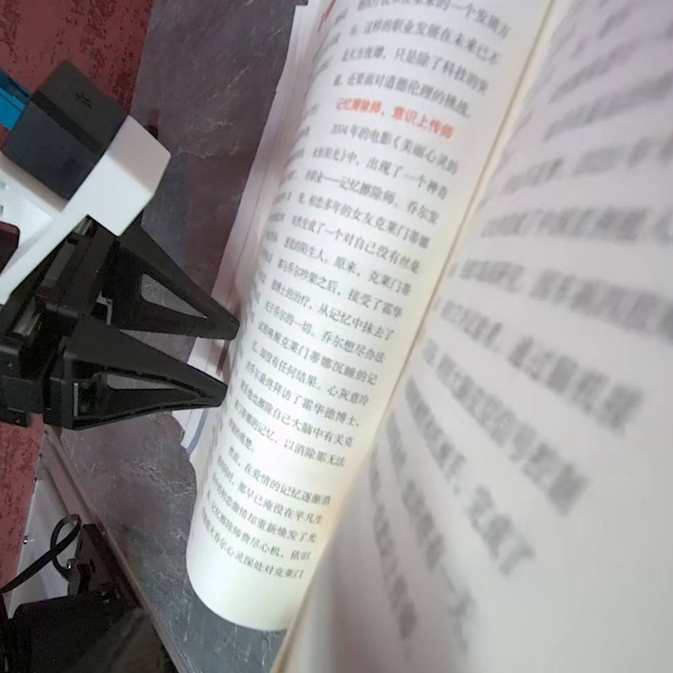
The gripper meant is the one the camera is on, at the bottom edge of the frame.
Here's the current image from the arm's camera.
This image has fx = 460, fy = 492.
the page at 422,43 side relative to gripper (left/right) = right
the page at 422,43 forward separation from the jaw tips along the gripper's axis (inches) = 4.7
